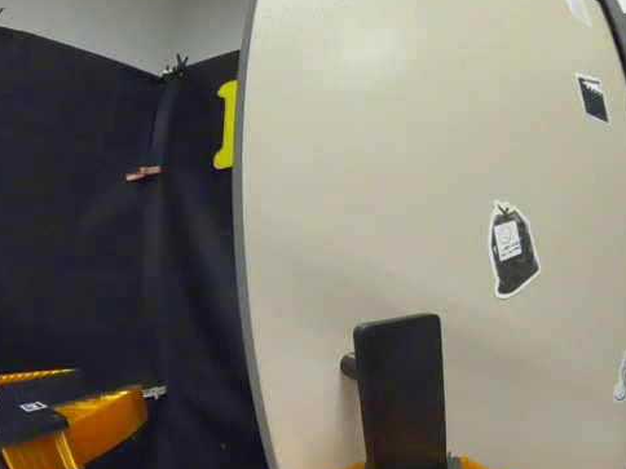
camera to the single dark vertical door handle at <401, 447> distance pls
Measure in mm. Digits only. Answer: 120
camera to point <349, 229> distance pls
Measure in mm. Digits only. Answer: 151
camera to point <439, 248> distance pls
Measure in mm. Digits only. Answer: 159
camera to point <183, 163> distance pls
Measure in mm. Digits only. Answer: 995
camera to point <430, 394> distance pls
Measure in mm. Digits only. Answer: 129
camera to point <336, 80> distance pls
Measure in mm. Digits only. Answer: 156
